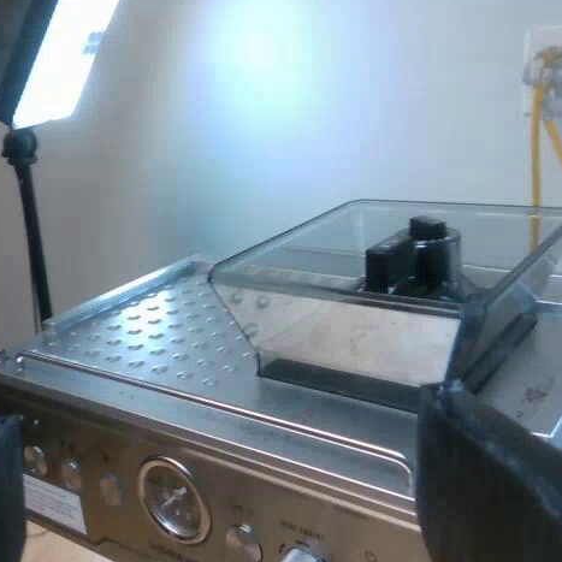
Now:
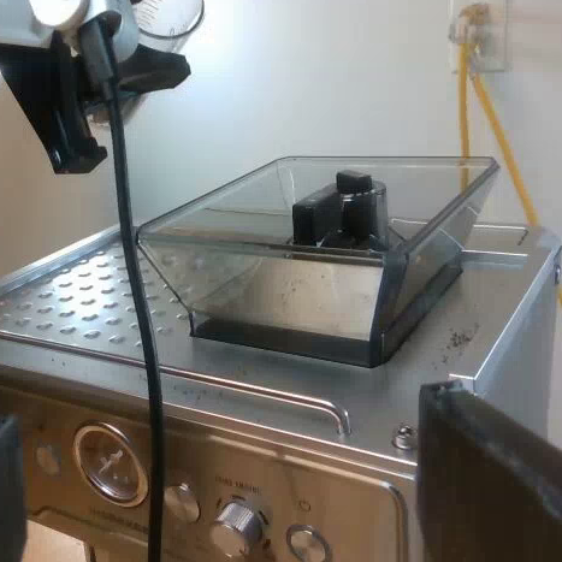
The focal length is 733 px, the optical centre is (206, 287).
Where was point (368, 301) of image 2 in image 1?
[441, 351]
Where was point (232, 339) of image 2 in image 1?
[299, 382]
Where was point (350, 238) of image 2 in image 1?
[422, 286]
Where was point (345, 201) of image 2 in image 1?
[419, 247]
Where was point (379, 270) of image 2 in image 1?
[455, 321]
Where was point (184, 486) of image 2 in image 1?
[246, 528]
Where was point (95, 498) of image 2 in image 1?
[156, 533]
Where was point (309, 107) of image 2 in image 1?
[376, 146]
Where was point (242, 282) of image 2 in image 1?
[310, 324]
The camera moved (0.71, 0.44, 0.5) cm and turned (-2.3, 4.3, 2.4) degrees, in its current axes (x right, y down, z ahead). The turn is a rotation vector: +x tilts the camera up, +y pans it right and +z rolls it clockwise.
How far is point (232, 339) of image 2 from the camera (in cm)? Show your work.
In image 1: (299, 382)
Lens distortion: small
Corrected for the turn = (299, 382) rotated by (2.3, -4.3, -2.4) degrees = (246, 349)
Disparity in x = 246 - 232 = 14 px
Pixels from centre = 246 - 206 = 40 px
Depth = (focal length × move right - pixels from centre × move ahead) / disparity = (733 × 0.71 - 40 × 0.5) / 14 = (520.43 - 20) / 14 = 500.43 / 14 = 35.7 cm
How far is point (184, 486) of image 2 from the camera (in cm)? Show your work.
In image 1: (246, 528)
Lens distortion: small
Corrected for the turn = (246, 528) rotated by (2.3, -4.3, -2.4) degrees = (200, 495)
Disparity in x = 200 - 184 = 16 px
Pixels from centre = 200 - 206 = -6 px
Depth = (focal length × move right - pixels from centre × move ahead) / disparity = (733 × 0.71 - (-6) × 0.5) / 16 = (520.43 - (-3)) / 16 = 523.43 / 16 = 32.7 cm
